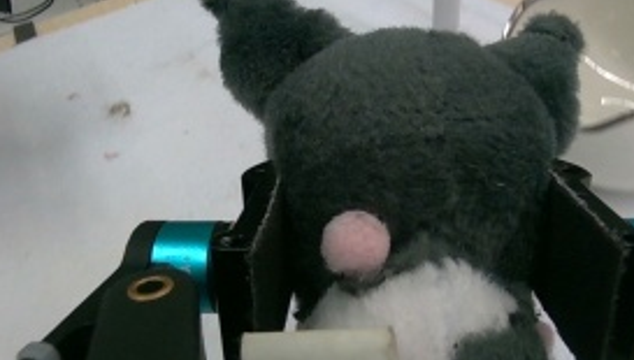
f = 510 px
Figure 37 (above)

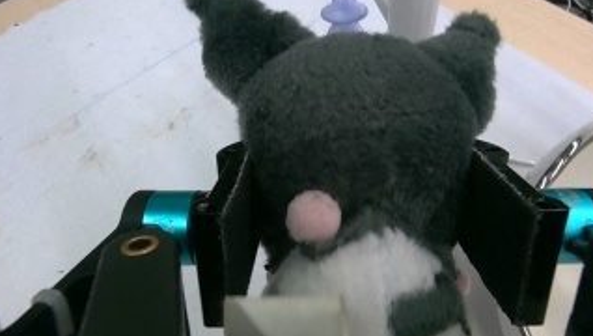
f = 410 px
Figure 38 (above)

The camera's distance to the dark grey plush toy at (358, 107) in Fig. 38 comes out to 70 millimetres.
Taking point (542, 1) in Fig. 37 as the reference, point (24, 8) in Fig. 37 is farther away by 1651 millimetres.
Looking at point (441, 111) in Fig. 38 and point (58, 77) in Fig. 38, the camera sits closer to point (441, 111) in Fig. 38.
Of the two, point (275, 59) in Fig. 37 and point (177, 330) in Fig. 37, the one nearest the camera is point (177, 330) in Fig. 37.
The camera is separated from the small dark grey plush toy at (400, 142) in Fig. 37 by 70 millimetres.
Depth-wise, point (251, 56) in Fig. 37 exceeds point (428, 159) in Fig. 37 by 20 millimetres.
